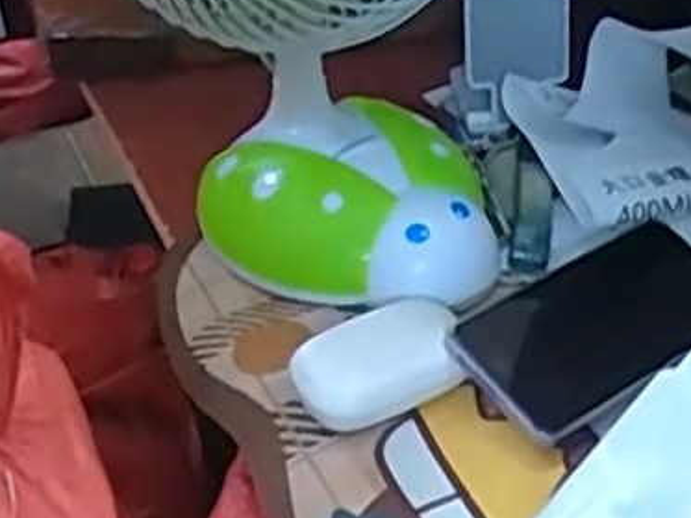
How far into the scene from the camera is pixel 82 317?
0.836m

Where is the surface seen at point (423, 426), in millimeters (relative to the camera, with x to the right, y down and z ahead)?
(38, 82, 572)

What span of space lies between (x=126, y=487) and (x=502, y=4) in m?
0.445

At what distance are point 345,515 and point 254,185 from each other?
0.202 meters

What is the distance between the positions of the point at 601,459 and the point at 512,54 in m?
0.324

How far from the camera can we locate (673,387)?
0.475 meters

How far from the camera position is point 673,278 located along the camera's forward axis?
0.670 metres

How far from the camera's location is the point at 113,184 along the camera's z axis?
4.824ft

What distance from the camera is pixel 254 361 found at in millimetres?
611

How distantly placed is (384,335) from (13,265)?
0.203 meters

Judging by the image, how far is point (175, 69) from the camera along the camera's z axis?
2.796 feet

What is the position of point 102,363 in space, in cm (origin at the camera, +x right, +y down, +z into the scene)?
(-17.3, 7.5, 83.2)

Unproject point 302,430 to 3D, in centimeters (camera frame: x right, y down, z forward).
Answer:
(-2.1, 8.3, 56.7)

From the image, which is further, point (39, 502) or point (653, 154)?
point (653, 154)

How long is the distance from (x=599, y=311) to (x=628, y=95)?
0.420 feet

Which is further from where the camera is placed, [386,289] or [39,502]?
[386,289]

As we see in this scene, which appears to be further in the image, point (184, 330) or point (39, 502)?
point (184, 330)

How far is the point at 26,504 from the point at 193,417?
0.372 m

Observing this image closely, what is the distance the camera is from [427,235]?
61.7cm

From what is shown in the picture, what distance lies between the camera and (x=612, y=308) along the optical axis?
0.663m

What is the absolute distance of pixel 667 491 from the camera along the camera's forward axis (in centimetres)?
46.7
